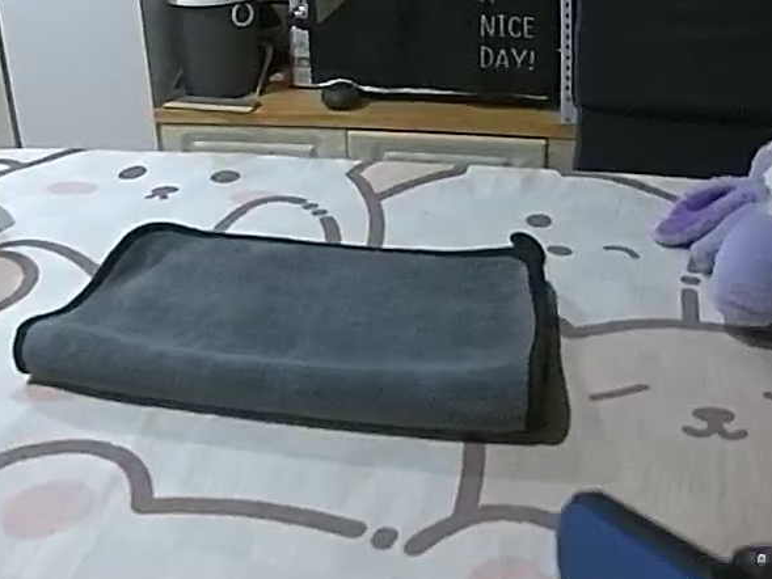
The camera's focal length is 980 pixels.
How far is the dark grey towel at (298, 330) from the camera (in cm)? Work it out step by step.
Actual size ≈ 30.7 cm
Edge pixels: (26, 322), (555, 338)
Apparent size = √((555 − 26)² + (338 − 322)²) = 529 px
Depth = focal length × actual size / apparent size = 980 × 30.7 / 529 = 56.9 cm
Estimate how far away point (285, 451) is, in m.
0.50
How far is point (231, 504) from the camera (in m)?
0.47
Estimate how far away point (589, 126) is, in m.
1.33
